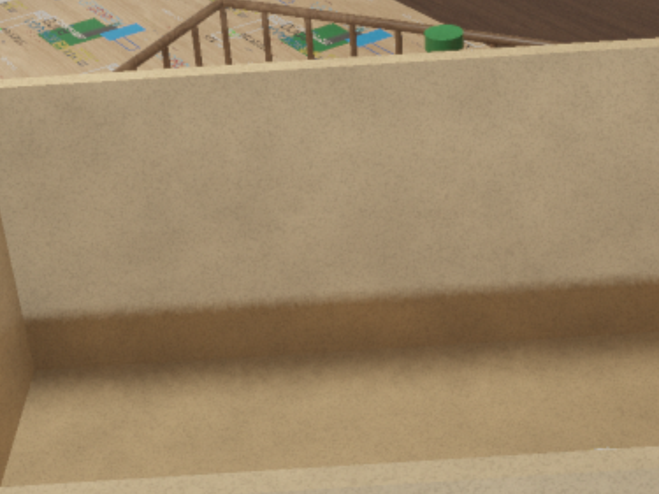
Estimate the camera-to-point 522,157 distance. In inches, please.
35.4

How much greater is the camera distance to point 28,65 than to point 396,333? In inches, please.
18.8

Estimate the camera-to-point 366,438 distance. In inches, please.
35.4

